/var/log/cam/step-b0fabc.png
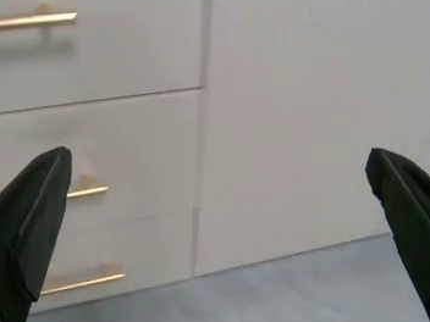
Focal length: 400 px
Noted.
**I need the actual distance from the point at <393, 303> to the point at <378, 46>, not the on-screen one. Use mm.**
About 657 millimeters.

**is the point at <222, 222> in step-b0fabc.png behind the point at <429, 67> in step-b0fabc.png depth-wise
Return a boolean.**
True

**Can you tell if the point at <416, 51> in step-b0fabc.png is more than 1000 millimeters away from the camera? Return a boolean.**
False

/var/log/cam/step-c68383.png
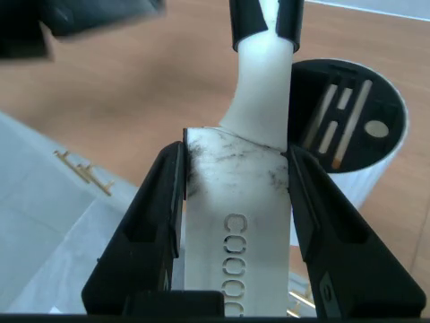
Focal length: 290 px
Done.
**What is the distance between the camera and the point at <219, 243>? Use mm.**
About 132 millimeters.

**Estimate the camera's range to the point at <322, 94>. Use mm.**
About 302 millimeters.

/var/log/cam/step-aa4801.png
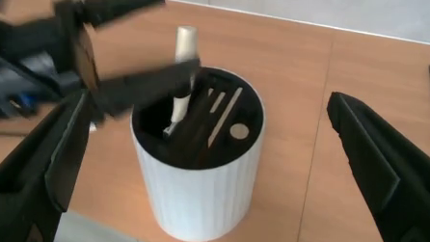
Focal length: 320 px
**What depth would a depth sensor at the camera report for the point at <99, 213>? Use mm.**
About 483 millimeters.

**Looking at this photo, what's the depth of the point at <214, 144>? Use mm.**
About 334 millimeters.

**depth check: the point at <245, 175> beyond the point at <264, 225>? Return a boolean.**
False

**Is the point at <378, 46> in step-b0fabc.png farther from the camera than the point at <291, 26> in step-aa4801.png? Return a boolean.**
False

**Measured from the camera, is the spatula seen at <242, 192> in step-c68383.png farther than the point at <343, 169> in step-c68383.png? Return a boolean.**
False

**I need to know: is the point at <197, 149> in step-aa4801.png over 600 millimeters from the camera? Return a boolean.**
False

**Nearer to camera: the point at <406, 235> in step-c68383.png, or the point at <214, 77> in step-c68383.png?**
The point at <406, 235> in step-c68383.png.

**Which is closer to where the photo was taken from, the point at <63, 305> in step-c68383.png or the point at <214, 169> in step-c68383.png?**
The point at <214, 169> in step-c68383.png.

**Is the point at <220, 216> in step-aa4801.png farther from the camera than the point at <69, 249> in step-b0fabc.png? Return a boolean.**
False

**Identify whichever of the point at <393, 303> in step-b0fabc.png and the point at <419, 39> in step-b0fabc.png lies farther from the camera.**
The point at <393, 303> in step-b0fabc.png.

